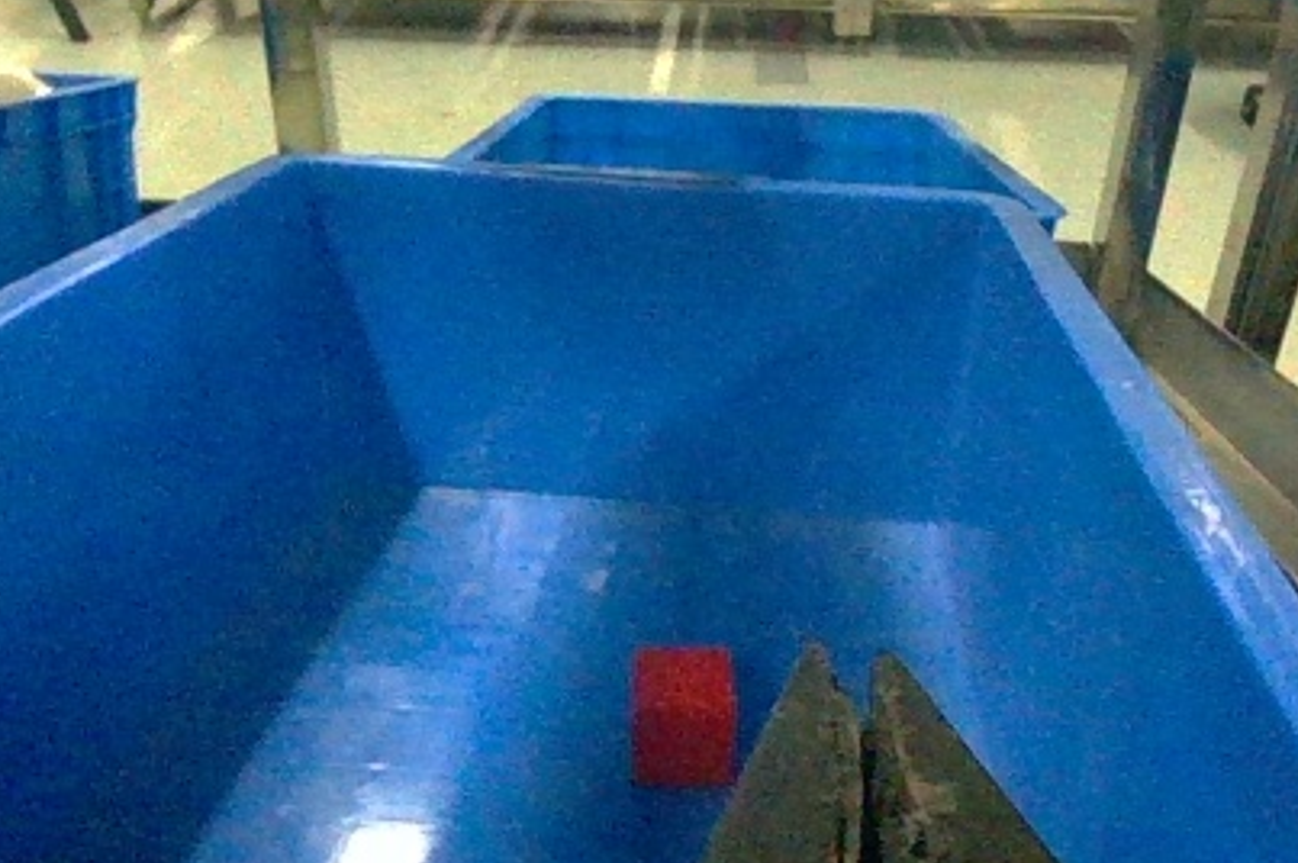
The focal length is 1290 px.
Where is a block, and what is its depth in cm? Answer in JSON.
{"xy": [687, 713], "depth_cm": 44.8}
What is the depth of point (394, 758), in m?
0.472
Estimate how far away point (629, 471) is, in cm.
66.0
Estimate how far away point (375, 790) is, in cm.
45.5
